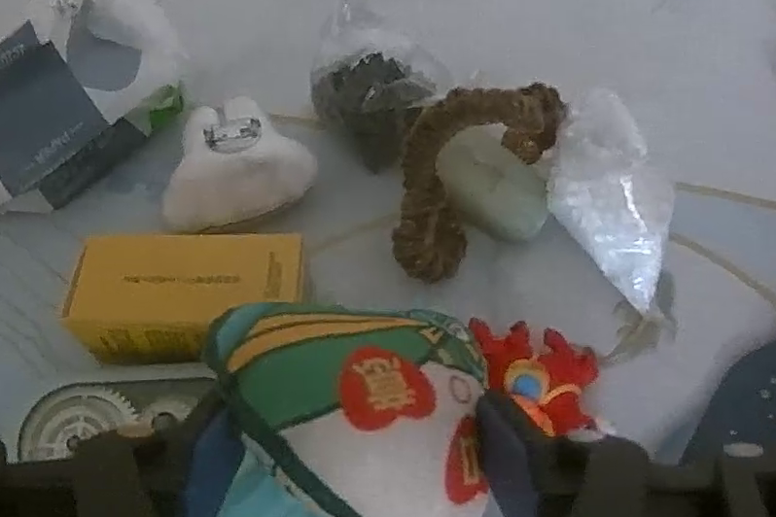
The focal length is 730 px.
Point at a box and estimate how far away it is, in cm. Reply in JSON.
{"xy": [146, 297], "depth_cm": 20.2}
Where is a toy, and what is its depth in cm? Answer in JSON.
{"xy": [546, 380], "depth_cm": 20.1}
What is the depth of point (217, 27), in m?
0.321
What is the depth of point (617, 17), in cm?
31.6
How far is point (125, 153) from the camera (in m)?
0.272
